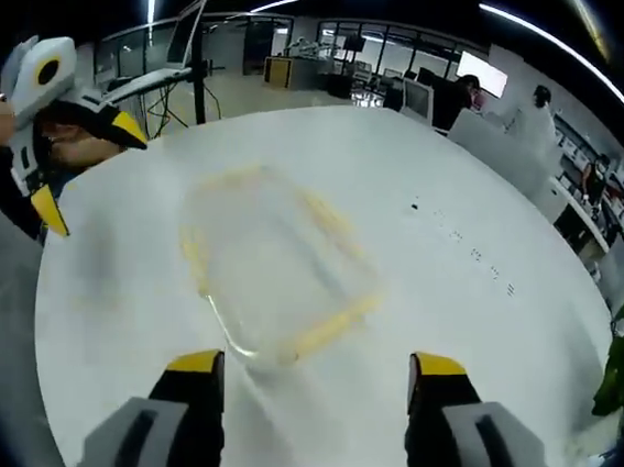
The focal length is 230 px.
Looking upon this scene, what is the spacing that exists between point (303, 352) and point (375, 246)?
0.155 m

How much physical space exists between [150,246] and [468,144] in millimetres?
993

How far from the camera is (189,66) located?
44.0 cm

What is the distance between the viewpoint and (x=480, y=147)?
66.8 cm

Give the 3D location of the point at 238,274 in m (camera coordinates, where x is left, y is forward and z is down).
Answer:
(0.074, 0.222, 0.041)

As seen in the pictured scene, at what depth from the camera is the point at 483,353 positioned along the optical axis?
182 millimetres

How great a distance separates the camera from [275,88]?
3.901m

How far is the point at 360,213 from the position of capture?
1.033 ft

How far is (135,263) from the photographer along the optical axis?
208 mm

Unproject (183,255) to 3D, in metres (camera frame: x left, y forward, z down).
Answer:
(0.141, 0.226, 0.023)

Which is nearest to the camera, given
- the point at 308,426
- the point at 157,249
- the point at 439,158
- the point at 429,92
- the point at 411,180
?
the point at 308,426

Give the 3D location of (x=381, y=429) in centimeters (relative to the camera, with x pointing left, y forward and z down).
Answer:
(-5.6, 13.2, 15.8)

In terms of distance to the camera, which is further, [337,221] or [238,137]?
[238,137]

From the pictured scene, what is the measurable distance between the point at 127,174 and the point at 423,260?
518 mm

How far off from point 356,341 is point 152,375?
0.608 ft

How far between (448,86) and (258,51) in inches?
183.57

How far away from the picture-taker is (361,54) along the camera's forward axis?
153.72 inches

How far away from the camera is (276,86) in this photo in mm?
4027

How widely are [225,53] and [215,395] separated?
20.437 feet

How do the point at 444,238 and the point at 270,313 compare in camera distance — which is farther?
the point at 444,238

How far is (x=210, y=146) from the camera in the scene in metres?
0.411

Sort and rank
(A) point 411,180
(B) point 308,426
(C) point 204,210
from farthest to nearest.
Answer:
(A) point 411,180 > (C) point 204,210 > (B) point 308,426

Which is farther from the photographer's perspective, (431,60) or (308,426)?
(431,60)
